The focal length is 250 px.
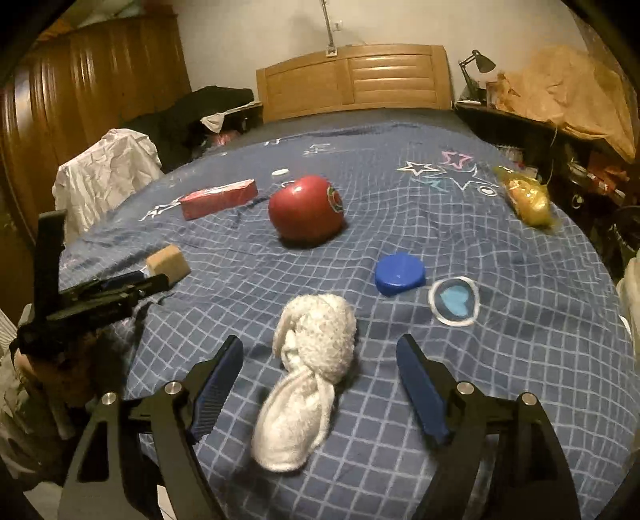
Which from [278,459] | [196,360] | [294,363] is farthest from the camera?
[196,360]

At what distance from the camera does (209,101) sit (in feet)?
4.974

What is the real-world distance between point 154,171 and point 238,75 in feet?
4.065

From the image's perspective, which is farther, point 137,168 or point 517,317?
point 137,168

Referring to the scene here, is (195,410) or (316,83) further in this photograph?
(316,83)

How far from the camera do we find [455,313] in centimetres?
13.3

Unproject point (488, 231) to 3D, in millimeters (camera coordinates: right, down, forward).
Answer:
(162, -40, 195)

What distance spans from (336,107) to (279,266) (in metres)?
1.812

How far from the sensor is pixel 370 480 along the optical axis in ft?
0.271

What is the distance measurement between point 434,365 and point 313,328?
0.060 metres

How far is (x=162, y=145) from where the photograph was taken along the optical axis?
1376mm

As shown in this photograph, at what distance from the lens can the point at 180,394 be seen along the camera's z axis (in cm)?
6.5

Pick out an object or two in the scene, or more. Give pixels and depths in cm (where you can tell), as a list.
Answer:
- sponge (168, 261): 22.5 cm
- blue lid (400, 274): 17.0 cm
- yellow wrapper (526, 198)
- white cloth (308, 376): 11.0 cm

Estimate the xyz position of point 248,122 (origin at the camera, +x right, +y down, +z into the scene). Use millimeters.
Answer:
(-576, -1209, 1655)

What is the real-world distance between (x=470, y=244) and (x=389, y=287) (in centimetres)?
9.2

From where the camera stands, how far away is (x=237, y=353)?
106 millimetres

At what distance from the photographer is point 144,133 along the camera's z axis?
1.289m

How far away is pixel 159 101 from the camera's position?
147.8cm
